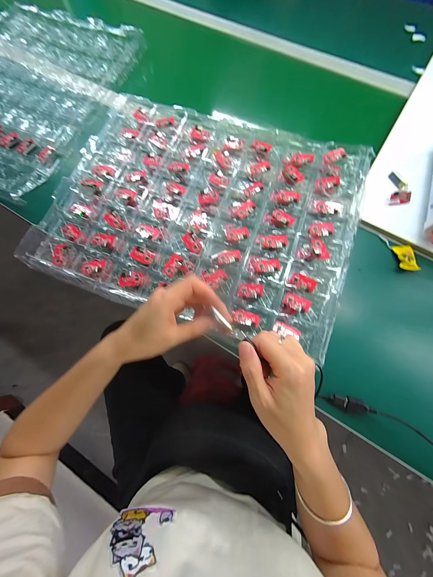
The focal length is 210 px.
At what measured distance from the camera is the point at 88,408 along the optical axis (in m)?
0.27

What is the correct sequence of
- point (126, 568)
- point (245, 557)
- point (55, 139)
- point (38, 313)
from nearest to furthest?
1. point (126, 568)
2. point (245, 557)
3. point (55, 139)
4. point (38, 313)

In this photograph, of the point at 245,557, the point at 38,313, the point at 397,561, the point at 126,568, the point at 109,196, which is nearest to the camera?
the point at 126,568

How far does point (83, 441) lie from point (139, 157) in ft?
3.69

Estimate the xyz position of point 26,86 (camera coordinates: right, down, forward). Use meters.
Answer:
(-0.412, -0.440, 0.457)

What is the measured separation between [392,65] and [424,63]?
0.06 metres

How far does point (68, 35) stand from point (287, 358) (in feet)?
2.78

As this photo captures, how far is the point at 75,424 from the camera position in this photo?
0.27m

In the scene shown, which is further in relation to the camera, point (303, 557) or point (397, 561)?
point (397, 561)

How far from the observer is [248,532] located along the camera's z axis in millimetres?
216

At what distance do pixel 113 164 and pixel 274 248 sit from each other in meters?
0.34

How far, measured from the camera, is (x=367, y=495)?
843 mm

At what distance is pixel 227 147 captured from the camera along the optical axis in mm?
393

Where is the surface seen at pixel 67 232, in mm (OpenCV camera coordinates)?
(-246, -92, 347)

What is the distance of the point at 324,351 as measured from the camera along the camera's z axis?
0.29 metres

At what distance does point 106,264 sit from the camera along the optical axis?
34.0 centimetres

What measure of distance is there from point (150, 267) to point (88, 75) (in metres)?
0.50

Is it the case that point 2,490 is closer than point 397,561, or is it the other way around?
point 2,490

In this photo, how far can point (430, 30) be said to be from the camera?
50.4 cm

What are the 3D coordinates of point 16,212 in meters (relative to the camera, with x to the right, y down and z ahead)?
(-0.362, -0.138, 0.381)

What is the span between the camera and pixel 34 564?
158 millimetres

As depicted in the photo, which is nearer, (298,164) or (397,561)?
(298,164)

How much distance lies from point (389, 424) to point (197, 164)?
0.48 metres
